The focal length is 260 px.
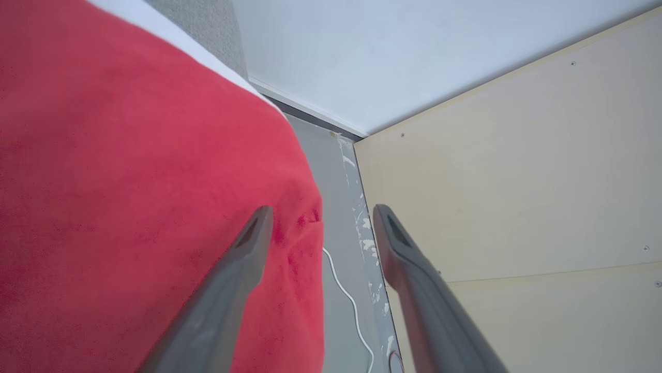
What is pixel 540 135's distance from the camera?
2.137 ft

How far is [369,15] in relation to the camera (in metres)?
0.493

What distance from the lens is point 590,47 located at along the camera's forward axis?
0.581m

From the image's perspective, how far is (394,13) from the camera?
1.626 feet

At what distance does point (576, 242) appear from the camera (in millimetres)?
609

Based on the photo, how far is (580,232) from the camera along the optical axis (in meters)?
0.605

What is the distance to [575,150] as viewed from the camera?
612mm

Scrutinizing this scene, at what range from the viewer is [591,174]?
0.596 metres

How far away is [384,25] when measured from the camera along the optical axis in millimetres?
514
